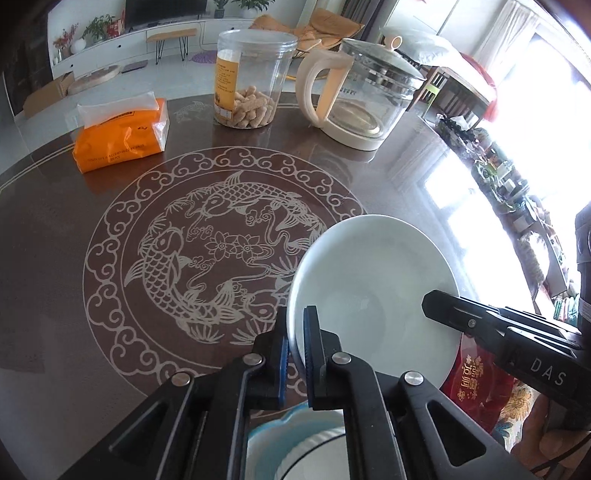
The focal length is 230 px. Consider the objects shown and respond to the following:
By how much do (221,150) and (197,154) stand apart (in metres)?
0.036

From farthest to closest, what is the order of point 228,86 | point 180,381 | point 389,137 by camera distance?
point 389,137, point 228,86, point 180,381

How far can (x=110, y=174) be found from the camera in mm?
243

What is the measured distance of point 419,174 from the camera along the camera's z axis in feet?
1.369

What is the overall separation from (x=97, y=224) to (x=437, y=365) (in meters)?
0.361

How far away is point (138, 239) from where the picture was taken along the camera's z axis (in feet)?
0.706

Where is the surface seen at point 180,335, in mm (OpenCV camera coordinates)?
(-107, 87, 183)

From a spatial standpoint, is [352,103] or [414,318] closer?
[414,318]

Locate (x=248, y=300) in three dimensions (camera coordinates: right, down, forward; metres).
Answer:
(-0.046, 0.059, 0.217)

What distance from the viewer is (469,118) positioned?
2.068 m

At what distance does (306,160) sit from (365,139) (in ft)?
0.415

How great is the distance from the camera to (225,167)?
11.51 inches

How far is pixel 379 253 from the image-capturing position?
0.144 m

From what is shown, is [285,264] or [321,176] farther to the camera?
[321,176]

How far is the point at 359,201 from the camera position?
1.059ft

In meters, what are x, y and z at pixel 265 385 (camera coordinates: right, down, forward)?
(-0.010, 0.050, 0.068)

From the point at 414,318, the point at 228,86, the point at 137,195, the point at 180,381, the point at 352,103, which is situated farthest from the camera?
the point at 352,103

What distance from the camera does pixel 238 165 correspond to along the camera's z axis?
0.299 meters

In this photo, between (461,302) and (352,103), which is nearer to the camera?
(461,302)

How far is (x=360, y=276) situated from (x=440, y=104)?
140.56 inches

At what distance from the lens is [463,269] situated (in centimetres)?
32.3

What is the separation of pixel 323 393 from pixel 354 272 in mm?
89

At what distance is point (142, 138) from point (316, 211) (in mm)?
262
